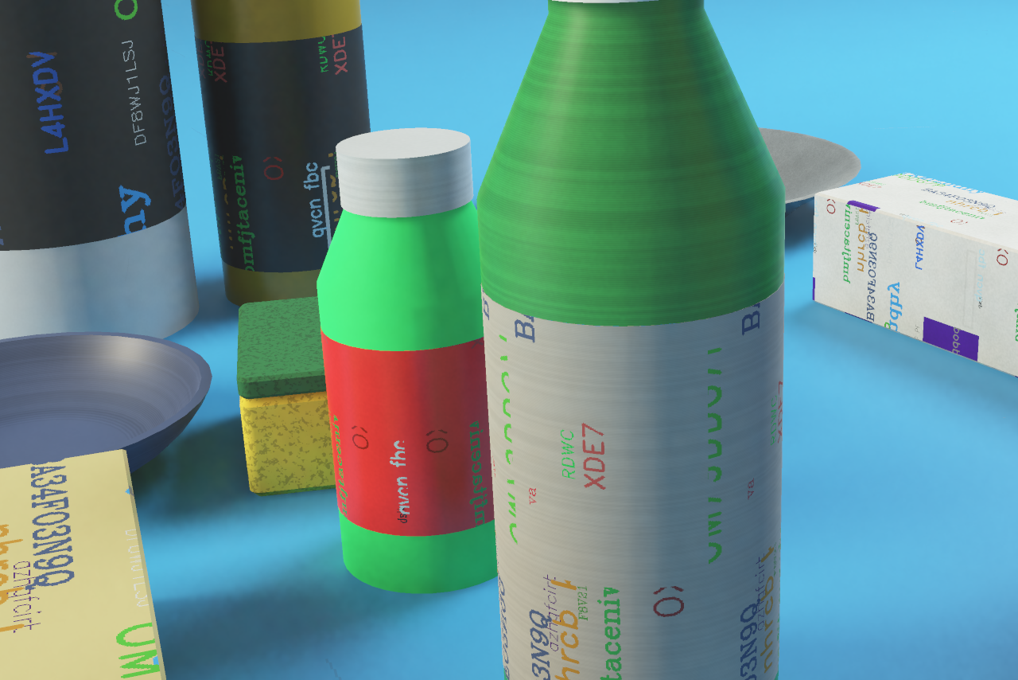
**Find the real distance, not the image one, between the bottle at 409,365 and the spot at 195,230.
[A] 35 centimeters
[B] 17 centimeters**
A

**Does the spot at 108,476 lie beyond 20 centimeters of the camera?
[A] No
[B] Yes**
B

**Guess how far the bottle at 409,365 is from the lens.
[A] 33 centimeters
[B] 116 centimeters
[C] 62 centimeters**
A

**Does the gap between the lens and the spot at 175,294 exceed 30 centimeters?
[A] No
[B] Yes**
B

